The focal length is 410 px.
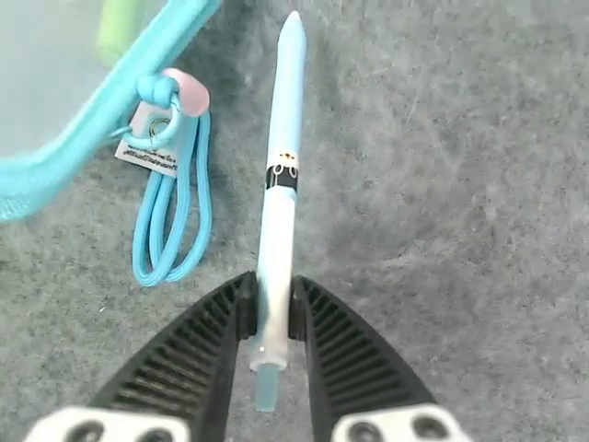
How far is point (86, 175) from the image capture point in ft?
0.62

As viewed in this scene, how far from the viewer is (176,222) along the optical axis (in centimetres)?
19.2

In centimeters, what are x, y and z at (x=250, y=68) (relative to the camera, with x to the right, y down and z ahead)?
(-2.5, -7.4, 20.2)

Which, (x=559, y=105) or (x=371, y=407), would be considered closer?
(x=371, y=407)

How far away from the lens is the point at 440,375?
0.21 metres

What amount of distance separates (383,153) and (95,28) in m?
0.14

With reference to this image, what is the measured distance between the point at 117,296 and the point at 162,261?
26 mm

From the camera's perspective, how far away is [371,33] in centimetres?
21.2

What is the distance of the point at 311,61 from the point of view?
207 millimetres

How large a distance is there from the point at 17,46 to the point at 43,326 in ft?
0.40

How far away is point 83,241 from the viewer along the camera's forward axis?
0.621 ft

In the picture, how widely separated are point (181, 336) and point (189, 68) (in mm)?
142

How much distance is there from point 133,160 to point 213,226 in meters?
0.05

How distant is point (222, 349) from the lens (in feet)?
0.32

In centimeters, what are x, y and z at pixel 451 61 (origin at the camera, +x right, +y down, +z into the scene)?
(7.8, -8.4, 21.8)

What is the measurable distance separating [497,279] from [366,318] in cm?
7.4

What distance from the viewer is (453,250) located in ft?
0.71

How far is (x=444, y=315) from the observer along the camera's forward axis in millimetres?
216

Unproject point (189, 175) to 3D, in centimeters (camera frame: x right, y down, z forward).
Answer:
(-5.3, -2.1, 19.4)
